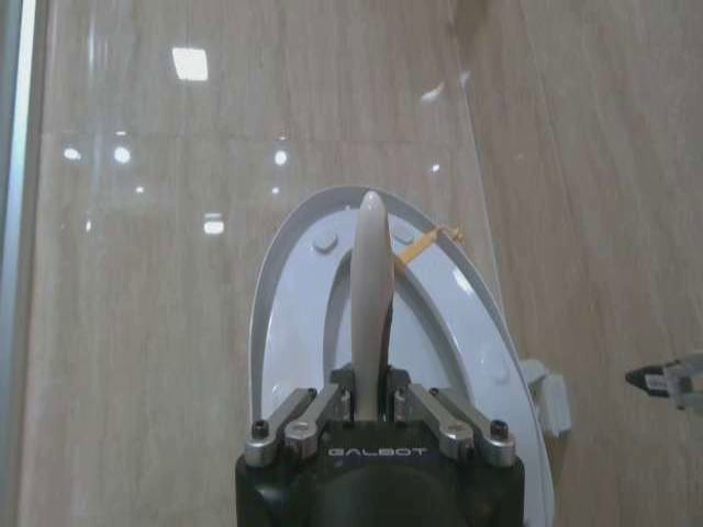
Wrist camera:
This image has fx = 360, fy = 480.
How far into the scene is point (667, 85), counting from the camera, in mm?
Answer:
Roughly 604 millimeters.
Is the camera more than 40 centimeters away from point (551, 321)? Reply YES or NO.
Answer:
YES
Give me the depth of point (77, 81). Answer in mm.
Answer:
781 millimeters.
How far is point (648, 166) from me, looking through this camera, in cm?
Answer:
I'd estimate 64 centimeters.
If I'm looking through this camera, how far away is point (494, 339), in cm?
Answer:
Somewhere near 53 centimeters.
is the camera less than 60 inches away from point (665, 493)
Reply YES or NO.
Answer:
YES
